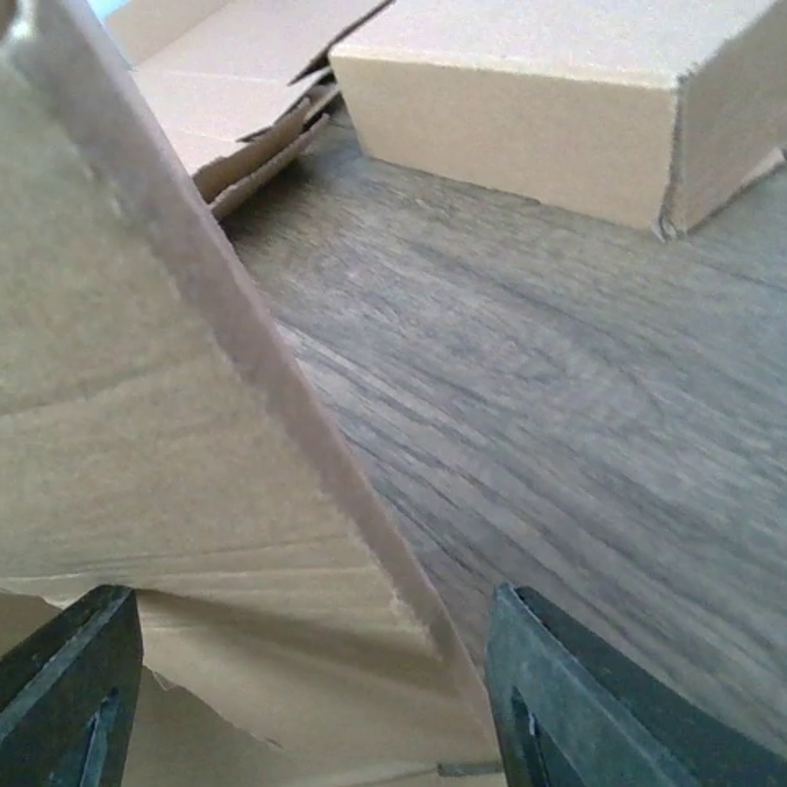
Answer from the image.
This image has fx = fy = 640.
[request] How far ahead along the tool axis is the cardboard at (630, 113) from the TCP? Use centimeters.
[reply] 16.7 centimeters
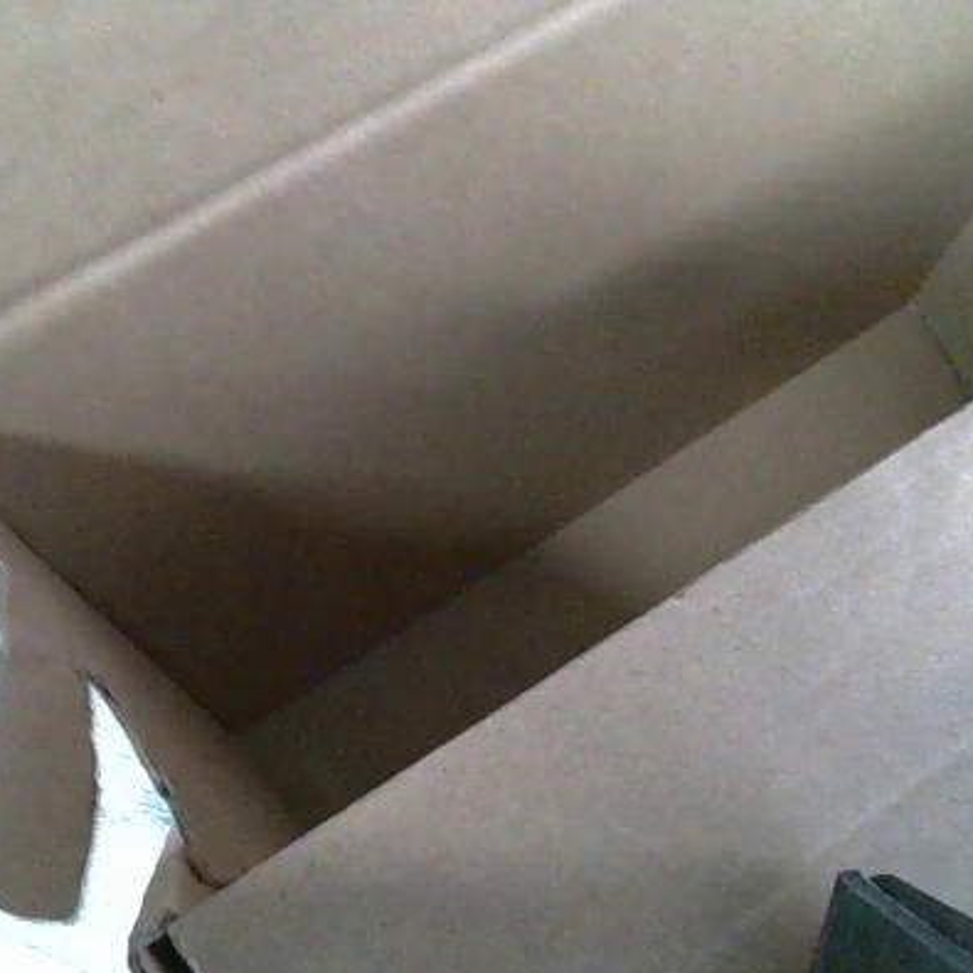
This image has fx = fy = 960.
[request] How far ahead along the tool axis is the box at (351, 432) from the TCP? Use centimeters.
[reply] 10.2 centimeters
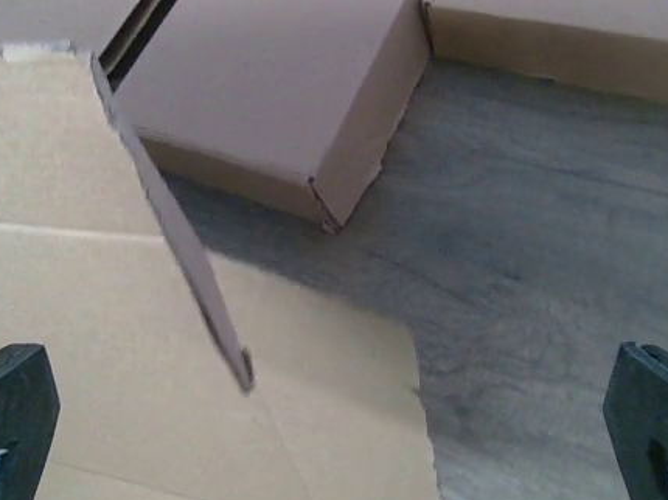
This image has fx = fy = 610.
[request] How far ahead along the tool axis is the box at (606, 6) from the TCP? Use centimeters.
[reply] 30.1 centimeters
